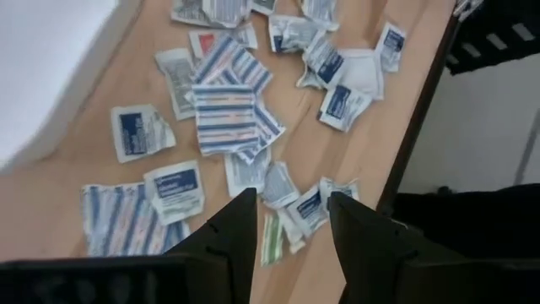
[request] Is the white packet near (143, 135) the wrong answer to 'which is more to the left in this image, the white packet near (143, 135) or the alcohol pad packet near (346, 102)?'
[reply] No.
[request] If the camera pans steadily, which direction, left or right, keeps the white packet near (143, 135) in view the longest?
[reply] Left.
